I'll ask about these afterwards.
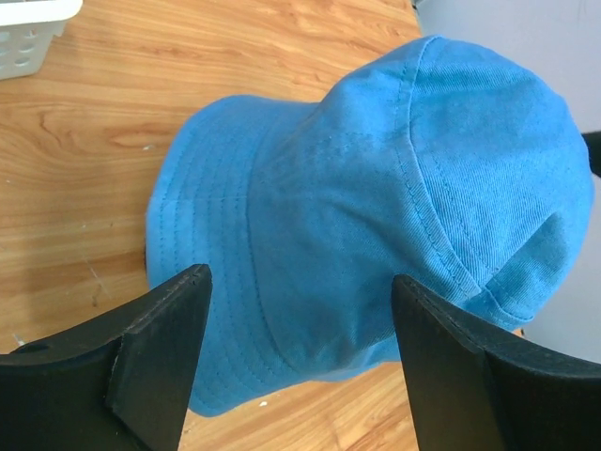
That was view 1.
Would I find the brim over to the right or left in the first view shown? left
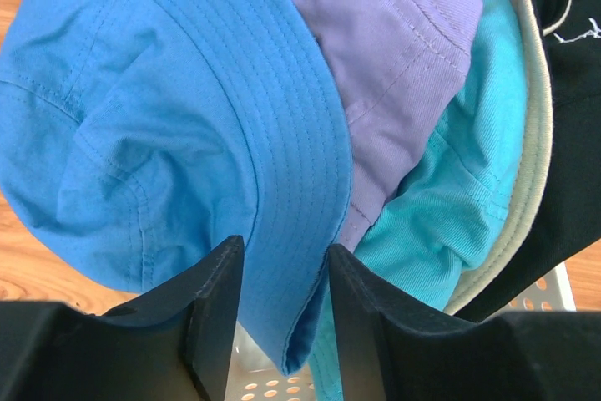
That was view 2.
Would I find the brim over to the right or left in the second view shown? right
